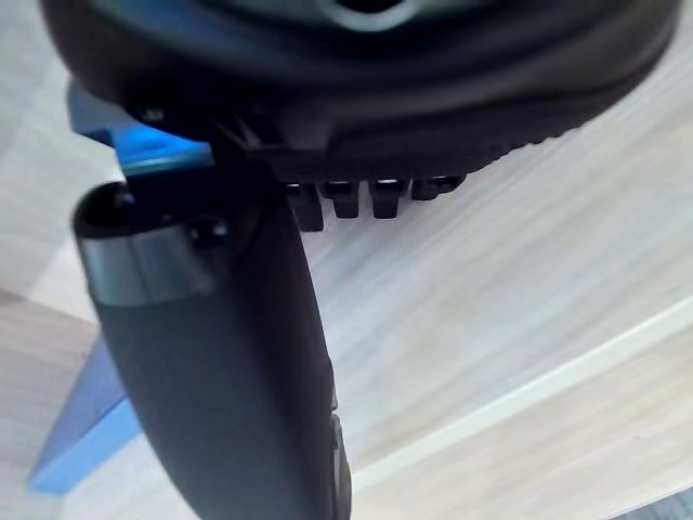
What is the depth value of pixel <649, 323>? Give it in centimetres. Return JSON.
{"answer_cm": 10.2}
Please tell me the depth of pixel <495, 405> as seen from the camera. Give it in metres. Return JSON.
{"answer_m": 0.119}
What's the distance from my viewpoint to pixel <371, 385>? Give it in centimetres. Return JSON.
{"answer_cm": 16.0}
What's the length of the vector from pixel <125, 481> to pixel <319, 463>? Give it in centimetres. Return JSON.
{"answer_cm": 31.2}
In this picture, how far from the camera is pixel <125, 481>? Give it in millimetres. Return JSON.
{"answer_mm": 281}
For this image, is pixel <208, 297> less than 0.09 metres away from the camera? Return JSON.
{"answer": true}
